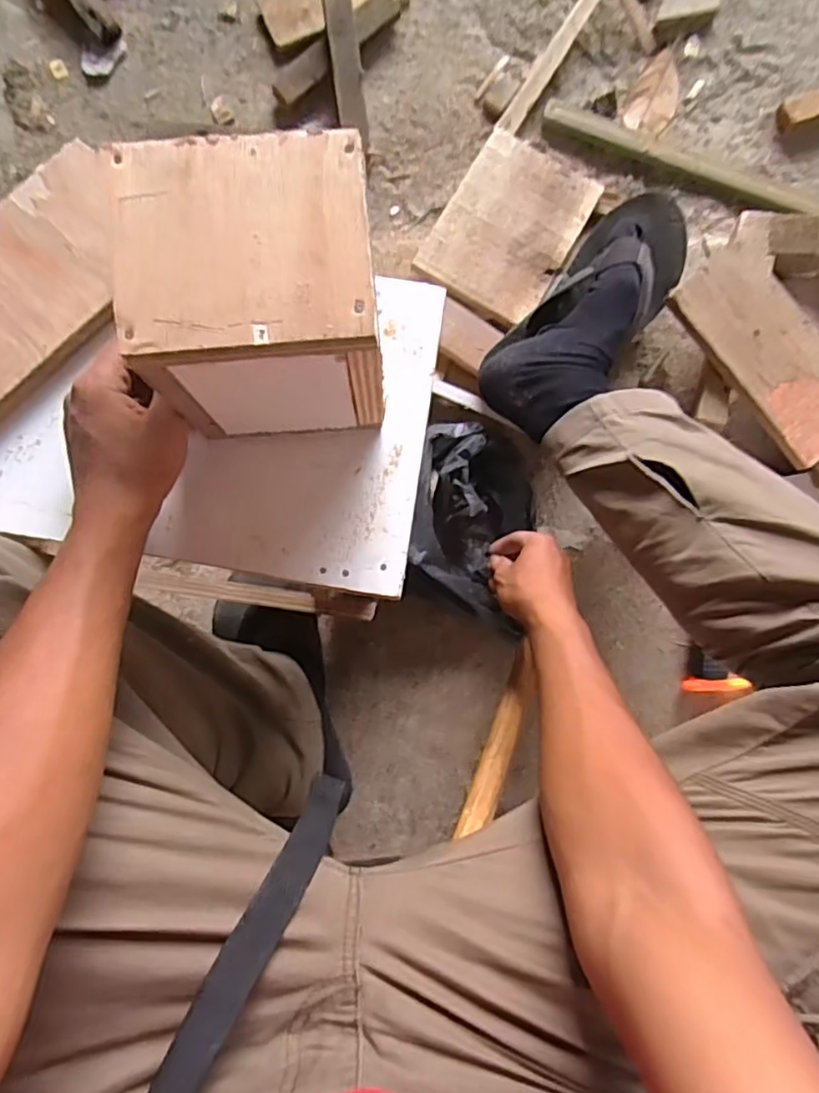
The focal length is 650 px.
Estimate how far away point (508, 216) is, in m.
0.719
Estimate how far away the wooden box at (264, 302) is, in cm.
37.6
